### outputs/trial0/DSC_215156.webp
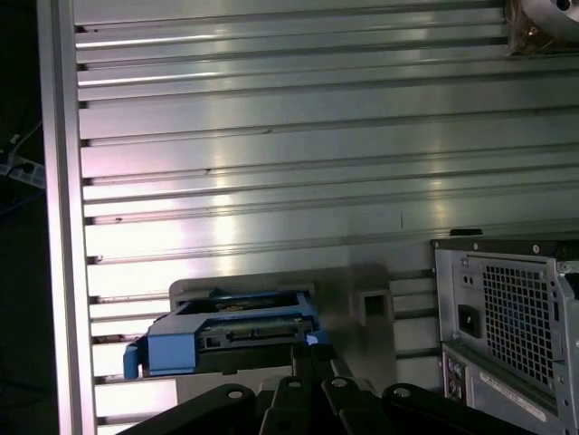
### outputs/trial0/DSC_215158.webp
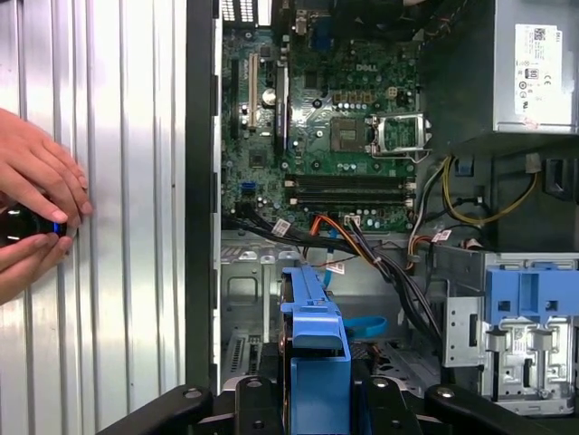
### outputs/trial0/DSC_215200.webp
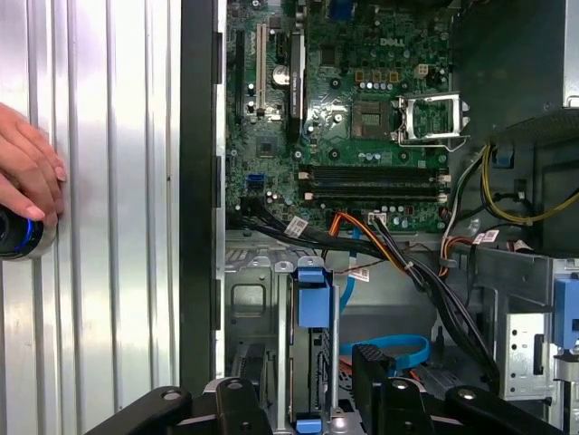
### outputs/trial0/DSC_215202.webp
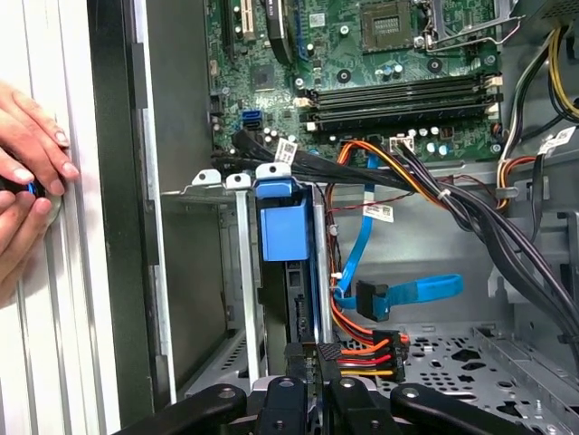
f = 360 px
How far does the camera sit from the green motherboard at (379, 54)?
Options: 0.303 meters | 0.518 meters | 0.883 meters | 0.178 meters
0.303 meters
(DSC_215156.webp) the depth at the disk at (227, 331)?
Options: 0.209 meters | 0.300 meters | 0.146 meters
0.209 meters
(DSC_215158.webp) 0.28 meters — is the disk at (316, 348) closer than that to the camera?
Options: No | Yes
Yes
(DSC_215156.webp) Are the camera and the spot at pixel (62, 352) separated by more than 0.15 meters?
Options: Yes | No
Yes
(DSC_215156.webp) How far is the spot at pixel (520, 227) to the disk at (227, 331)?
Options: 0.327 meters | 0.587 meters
0.327 meters
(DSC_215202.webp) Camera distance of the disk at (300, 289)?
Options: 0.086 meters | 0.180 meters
0.180 meters
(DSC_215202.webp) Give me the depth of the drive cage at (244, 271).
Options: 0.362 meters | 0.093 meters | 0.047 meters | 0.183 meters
0.183 meters
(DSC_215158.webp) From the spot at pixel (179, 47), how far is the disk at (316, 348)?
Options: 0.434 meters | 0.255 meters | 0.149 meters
0.434 meters
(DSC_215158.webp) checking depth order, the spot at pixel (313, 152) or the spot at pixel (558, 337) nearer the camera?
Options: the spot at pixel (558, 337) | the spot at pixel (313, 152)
the spot at pixel (558, 337)
